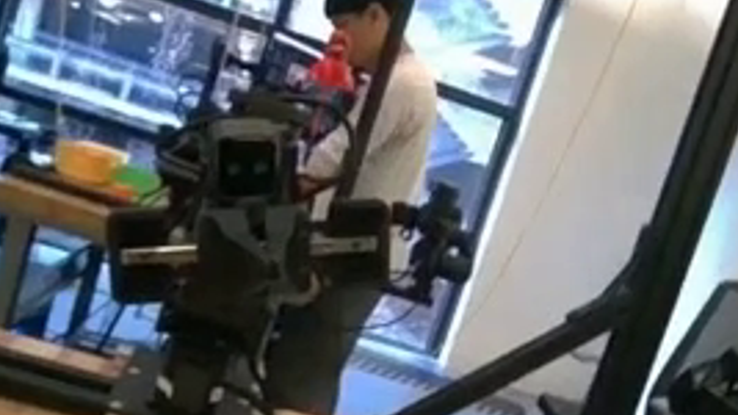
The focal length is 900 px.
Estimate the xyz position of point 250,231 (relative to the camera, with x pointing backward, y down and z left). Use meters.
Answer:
(-0.577, 0.016, 0.077)

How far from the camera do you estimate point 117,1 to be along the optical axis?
4.572 meters

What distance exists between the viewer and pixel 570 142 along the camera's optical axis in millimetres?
4498

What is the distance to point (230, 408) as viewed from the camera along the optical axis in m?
0.762

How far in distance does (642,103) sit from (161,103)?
94.38 inches

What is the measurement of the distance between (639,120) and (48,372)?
4.099m

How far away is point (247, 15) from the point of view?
4.648 metres

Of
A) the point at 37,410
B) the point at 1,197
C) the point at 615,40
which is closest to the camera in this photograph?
the point at 37,410

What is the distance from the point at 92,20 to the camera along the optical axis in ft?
14.948

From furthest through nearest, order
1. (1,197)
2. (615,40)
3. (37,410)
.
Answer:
(615,40), (1,197), (37,410)

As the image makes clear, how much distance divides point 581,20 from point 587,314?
13.021 ft

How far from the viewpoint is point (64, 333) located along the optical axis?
2935mm

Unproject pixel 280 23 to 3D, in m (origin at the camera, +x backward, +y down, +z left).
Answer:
(-4.670, -0.924, 0.453)

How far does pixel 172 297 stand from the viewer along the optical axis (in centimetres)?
59.5

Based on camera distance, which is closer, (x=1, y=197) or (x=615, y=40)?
(x=1, y=197)

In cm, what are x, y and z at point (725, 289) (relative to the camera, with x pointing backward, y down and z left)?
(-256.7, 23.6, -102.1)

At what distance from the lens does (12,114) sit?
4306mm

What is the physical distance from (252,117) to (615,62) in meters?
4.102

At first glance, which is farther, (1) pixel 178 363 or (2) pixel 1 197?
(2) pixel 1 197

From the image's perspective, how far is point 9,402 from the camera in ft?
2.337

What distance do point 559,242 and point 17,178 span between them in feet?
9.901

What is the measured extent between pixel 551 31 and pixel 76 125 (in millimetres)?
2436
